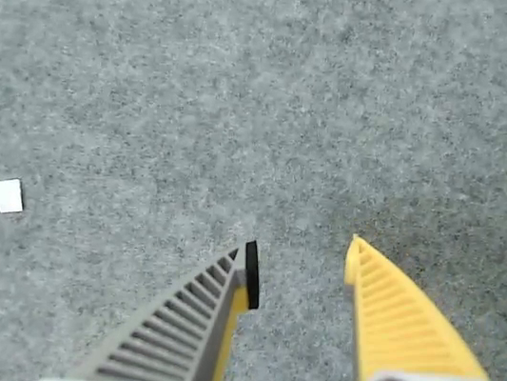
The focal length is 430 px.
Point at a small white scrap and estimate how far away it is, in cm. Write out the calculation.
Position in the image: (6, 195)
Endpoints: (4, 180), (7, 212)
Size in pixels = √((7 − 4)² + (212 − 180)²) = 32 px
True size ≈ 1.4 cm
Distance from the camera = focal length × true size / size in pixels = 430 × 1.4 / 32 = 18.8 cm
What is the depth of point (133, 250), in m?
0.190
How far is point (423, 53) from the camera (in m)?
0.188
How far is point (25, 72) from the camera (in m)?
0.192
